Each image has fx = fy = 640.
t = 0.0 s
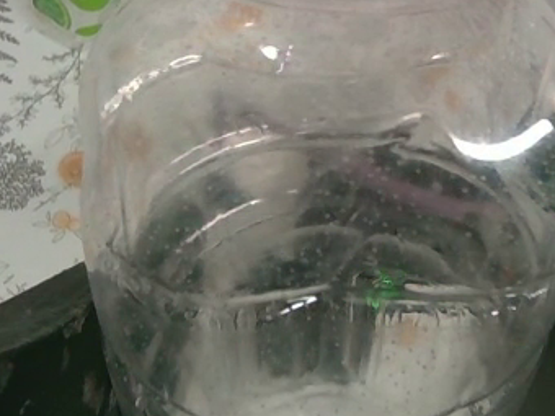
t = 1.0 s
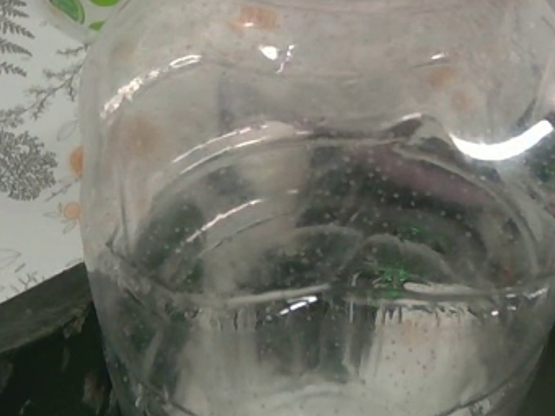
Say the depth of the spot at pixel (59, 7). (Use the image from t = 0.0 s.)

481 mm

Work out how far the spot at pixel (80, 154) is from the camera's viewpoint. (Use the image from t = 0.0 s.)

490 mm

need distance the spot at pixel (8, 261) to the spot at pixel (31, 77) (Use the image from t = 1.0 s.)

150 mm

